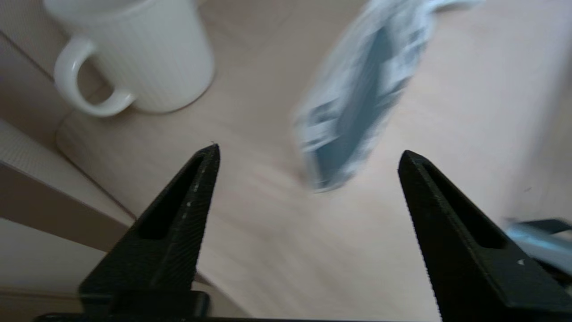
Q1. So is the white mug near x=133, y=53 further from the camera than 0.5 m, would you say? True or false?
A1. False

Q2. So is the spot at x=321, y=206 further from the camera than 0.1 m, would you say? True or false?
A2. True

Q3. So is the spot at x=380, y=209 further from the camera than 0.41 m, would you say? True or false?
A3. False

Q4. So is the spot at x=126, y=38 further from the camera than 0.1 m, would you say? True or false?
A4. True

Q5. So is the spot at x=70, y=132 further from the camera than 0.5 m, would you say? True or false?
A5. False

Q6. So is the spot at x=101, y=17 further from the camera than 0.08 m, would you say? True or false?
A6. True

